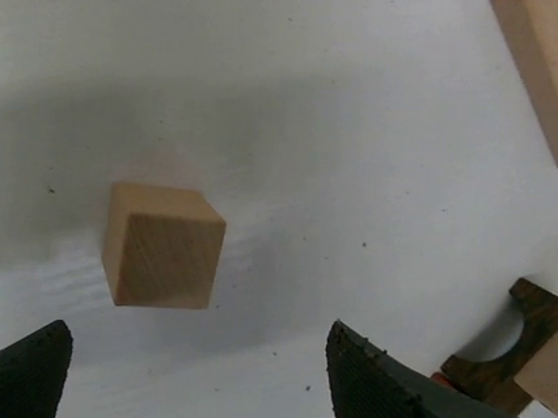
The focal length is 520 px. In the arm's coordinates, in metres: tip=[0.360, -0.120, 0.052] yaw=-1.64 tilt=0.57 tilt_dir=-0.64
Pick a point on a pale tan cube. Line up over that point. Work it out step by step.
Pale tan cube: pixel (165, 233)
Spot straight below the gripper: (184, 310)
Offset right in the picture ≈ -0.005 m
Offset up in the picture ≈ 0.026 m
Picture right, in the arm's axes = (cos(yaw), sin(yaw)) = (cos(-1.64), sin(-1.64)) = (-0.069, -0.998)
Picture up, in the arm's axes = (-sin(yaw), cos(yaw)) = (0.998, -0.069)
Move = offset right × picture right + offset up × picture up = -0.005 × (-0.069, -0.998) + 0.026 × (0.998, -0.069) = (0.026, 0.003) m
Goal = tip + move = (0.360, -0.120) + (0.026, 0.003) = (0.386, -0.117) m
Distance to move = √(0.026² + 0.003²) = 0.026 m
Lined up to begin with (within 0.02 m)? 0.026 ≥ 0.02, so no
